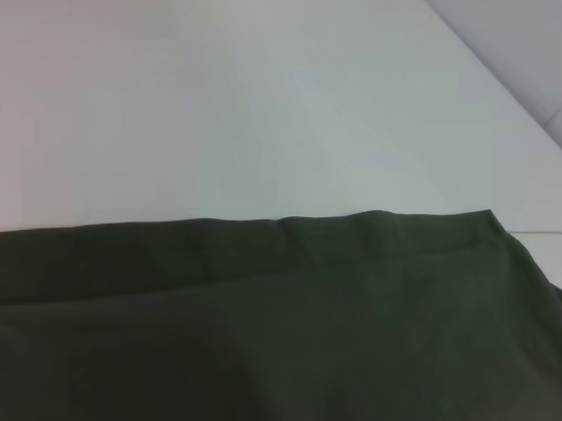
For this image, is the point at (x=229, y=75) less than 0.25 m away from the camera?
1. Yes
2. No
2
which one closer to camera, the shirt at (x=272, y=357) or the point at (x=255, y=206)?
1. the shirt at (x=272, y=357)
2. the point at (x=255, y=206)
1
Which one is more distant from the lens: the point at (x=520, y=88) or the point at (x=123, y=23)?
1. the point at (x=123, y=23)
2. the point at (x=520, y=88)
2
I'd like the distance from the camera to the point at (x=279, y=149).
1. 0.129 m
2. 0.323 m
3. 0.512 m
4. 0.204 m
3
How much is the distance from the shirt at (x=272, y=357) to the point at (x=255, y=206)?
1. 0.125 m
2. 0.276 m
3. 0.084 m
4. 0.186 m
1
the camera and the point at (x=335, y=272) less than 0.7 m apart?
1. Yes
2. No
1
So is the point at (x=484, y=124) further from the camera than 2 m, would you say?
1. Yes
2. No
2
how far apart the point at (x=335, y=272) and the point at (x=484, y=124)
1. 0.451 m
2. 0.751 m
1
